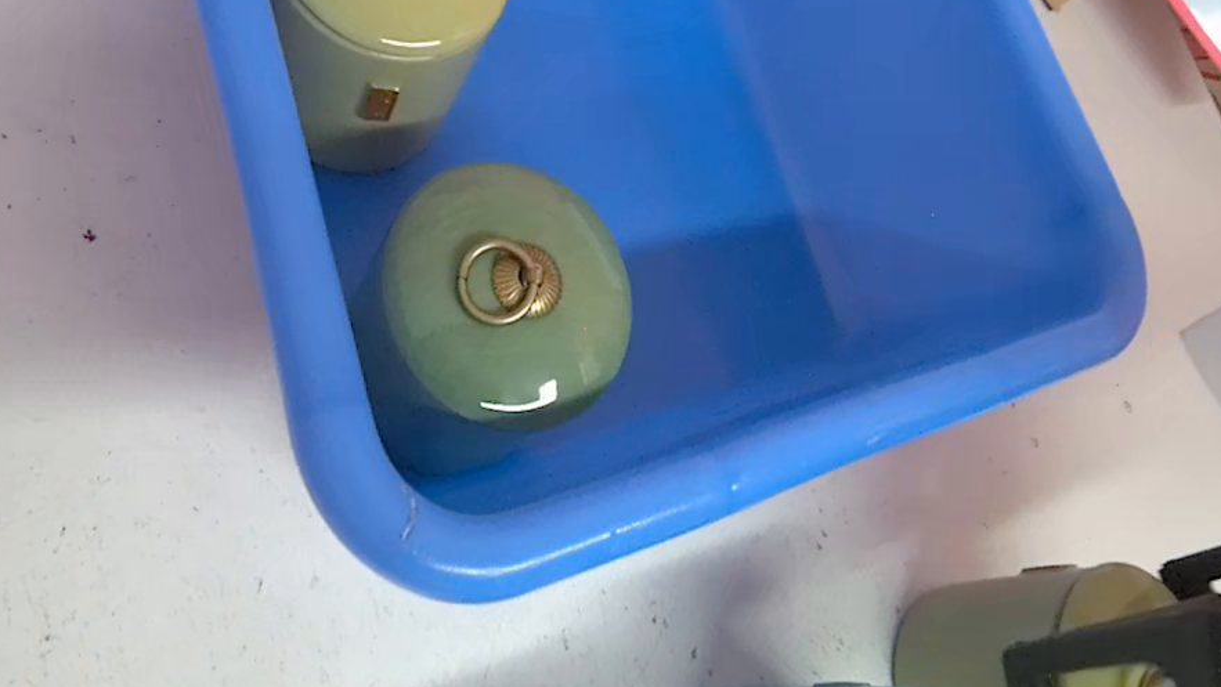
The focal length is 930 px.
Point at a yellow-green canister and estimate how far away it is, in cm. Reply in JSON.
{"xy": [492, 308], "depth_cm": 26.3}
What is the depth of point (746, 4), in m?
0.463
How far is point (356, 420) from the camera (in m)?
0.210
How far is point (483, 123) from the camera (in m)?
0.394
